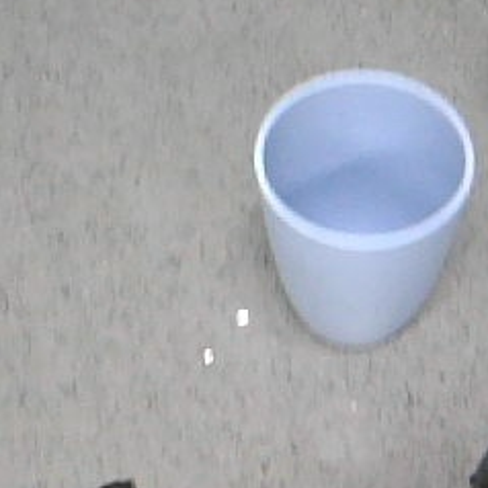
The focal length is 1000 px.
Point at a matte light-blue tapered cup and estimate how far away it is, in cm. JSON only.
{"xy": [363, 165], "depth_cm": 41.1}
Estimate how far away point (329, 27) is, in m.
0.533
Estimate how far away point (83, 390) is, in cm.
43.0
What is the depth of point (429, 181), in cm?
39.2
